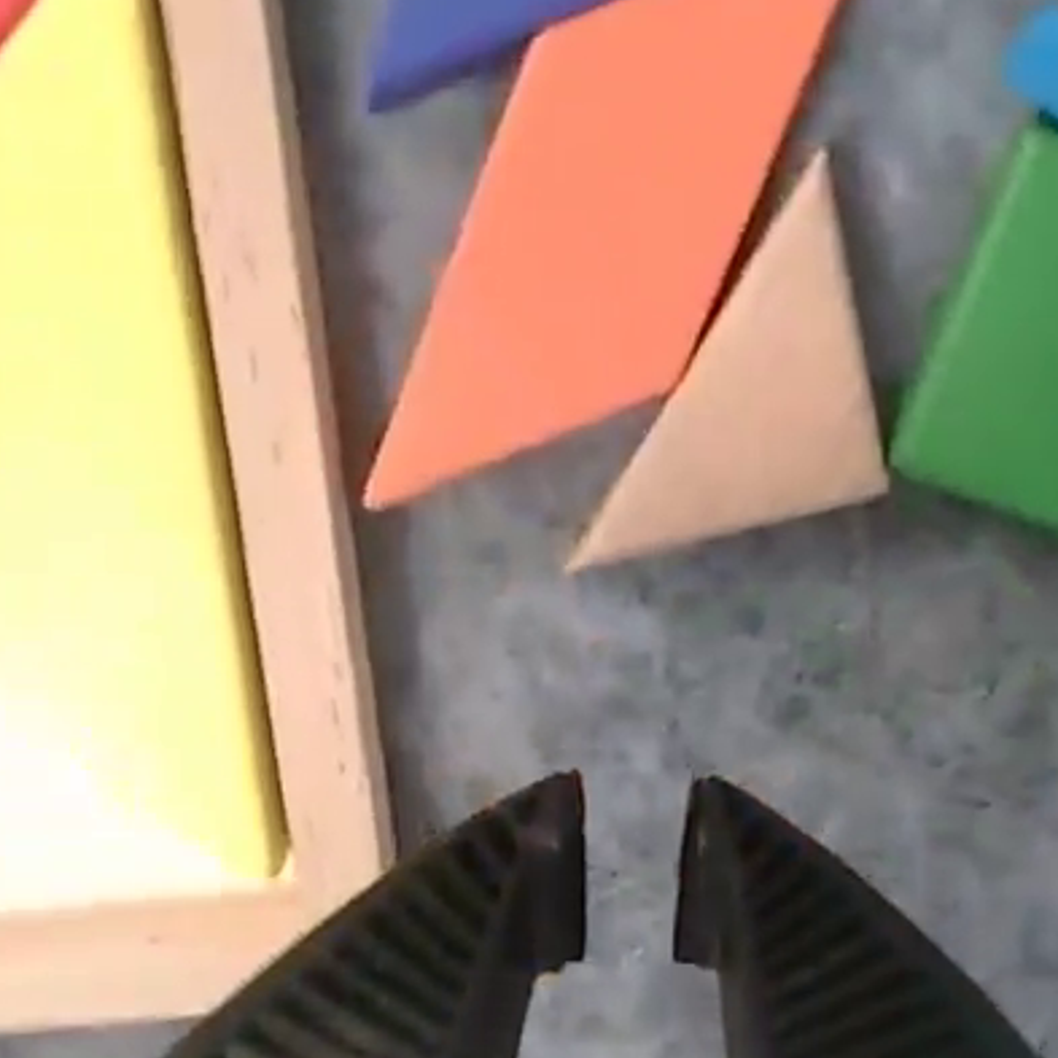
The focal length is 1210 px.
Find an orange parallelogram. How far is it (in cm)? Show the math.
Pixel: (647, 114)
Opposite edges: (480, 185), (716, 284)
Apparent size = √((716 − 480)² + (284 − 185)²) = 256 px
True size ≈ 2.5 cm
Depth = focal length × true size / apparent size = 1210 × 2.5 / 256 = 11.8 cm
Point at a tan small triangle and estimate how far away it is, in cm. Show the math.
Pixel: (763, 437)
Opposite edges: (693, 359), (886, 475)
Apparent size = √((886 − 693)² + (475 − 359)²) = 225 px
True size ≈ 2.3 cm
Depth = focal length × true size / apparent size = 1210 × 2.3 / 225 = 12.4 cm
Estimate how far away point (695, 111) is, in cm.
11.6
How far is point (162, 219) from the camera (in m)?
0.116
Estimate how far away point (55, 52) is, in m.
0.112
